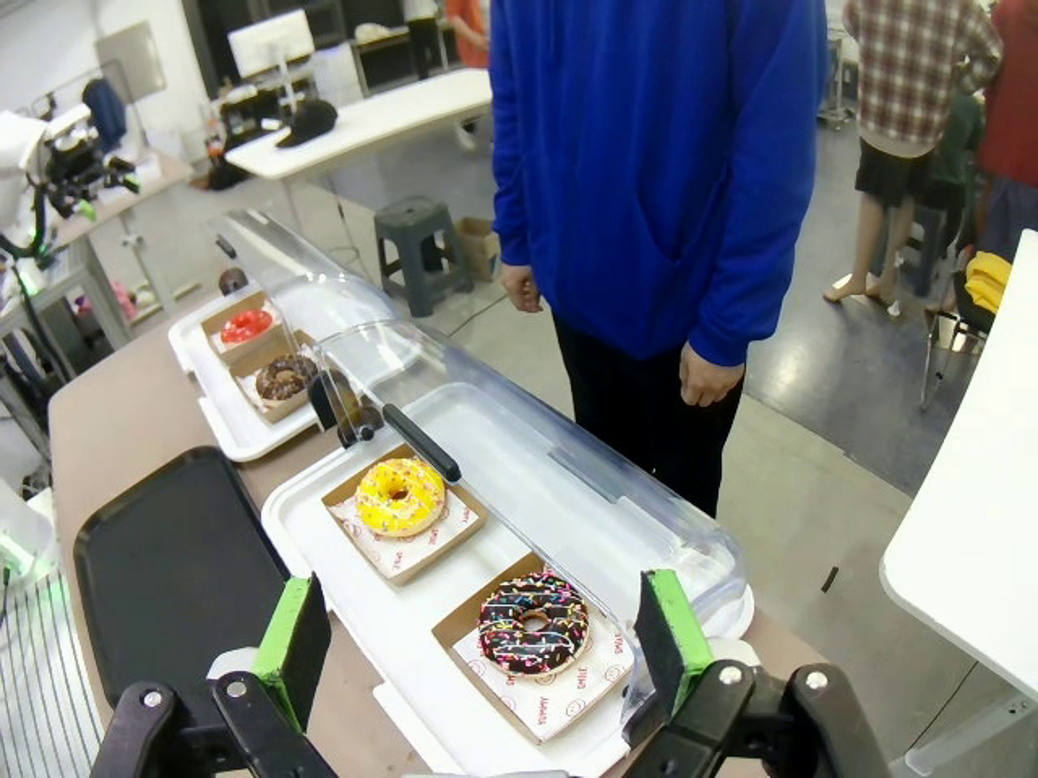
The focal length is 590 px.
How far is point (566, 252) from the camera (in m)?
0.78
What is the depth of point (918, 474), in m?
1.51
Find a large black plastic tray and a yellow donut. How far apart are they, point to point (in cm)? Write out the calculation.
Large black plastic tray: pixel (182, 576), depth ≈ 58.0 cm
Yellow donut: pixel (401, 495), depth ≈ 60.8 cm
Difference across the image ≈ 28.3 cm
Depth difference = 60.8 - 58.0 = 2.8 cm
Straight-line distance = √(difference across the image² + depth difference²) = √(28.3² + 2.8²) = 28.4 cm
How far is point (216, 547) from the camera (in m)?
0.61
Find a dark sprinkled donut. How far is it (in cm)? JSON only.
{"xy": [524, 652], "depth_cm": 45.2}
